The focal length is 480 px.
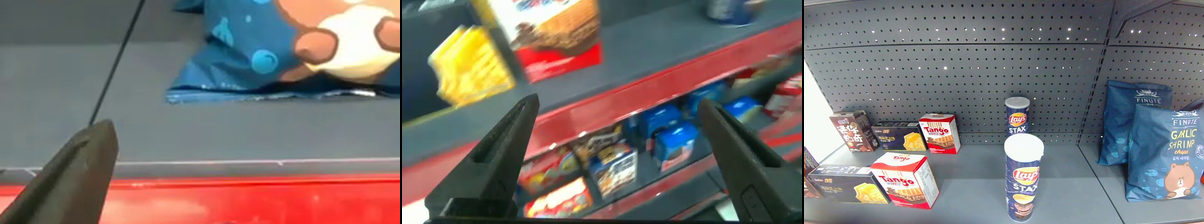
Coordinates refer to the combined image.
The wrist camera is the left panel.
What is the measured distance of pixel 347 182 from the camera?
237 mm

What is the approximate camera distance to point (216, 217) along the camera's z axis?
0.249m

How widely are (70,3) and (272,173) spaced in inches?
10.75

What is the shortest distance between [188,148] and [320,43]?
9.1 centimetres

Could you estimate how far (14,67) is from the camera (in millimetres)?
358

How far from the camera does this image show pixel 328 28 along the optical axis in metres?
0.253

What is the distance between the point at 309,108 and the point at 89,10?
0.746 ft

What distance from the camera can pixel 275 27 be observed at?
0.259m

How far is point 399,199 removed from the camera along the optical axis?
0.235 meters

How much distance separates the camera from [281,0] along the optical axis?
255mm

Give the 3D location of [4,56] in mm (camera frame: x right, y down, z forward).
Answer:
(-136, -38, 372)

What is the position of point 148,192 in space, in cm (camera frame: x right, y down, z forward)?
(-2.6, 4.1, 25.2)

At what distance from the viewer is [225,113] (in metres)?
0.288

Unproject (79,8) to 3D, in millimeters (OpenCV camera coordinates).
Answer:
(-99, -87, 433)

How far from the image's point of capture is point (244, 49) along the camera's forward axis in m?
0.270

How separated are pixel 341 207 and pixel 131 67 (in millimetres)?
176

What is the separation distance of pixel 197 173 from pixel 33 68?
16.1 cm
